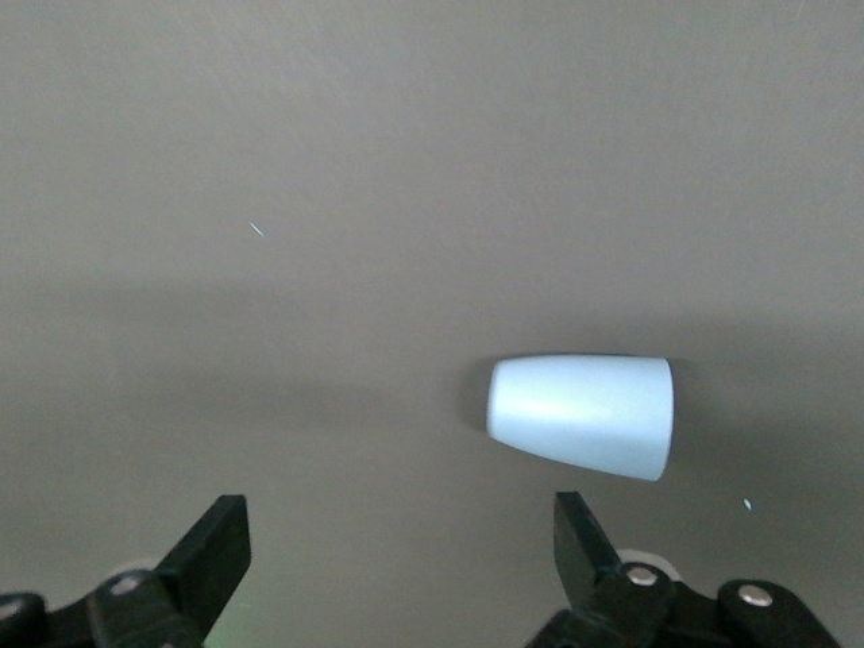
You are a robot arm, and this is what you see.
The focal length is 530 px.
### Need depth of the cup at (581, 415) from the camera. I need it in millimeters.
322 mm

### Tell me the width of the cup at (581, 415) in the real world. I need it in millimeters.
73 mm

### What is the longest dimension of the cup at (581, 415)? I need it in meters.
0.112 m

